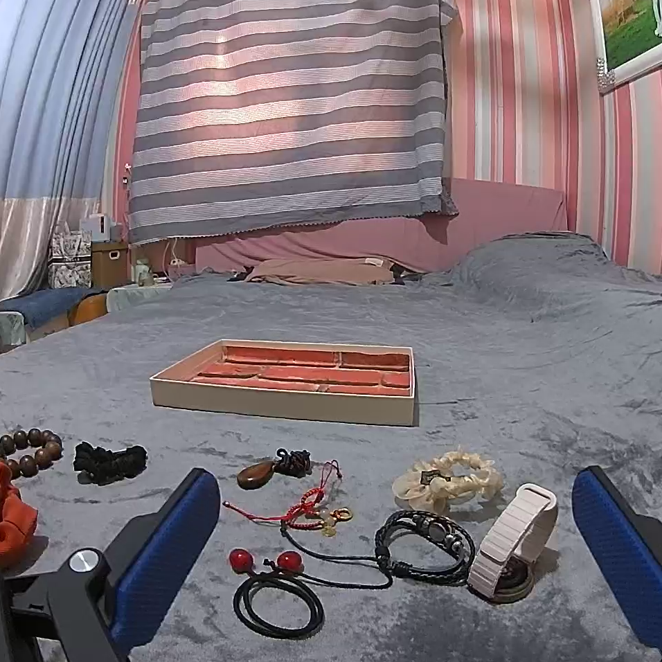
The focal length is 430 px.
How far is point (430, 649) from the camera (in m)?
0.190
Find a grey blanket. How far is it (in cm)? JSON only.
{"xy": [636, 384], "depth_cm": 53.3}
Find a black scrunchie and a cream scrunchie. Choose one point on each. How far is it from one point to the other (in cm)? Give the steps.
Black scrunchie: pixel (105, 466), depth ≈ 31.2 cm
Cream scrunchie: pixel (440, 494), depth ≈ 31.1 cm
Difference in the image plane ≈ 29.2 cm
Depth difference = 31.2 - 31.1 = 0.1 cm
Distance = sqrt(difference in the image plane^2 + depth difference^2) = sqrt(29.2^2 + 0.1^2) = 29.2 cm
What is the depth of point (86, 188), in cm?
198.0
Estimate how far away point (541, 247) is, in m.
1.815
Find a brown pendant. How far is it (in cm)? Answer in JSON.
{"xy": [251, 478], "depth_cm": 33.1}
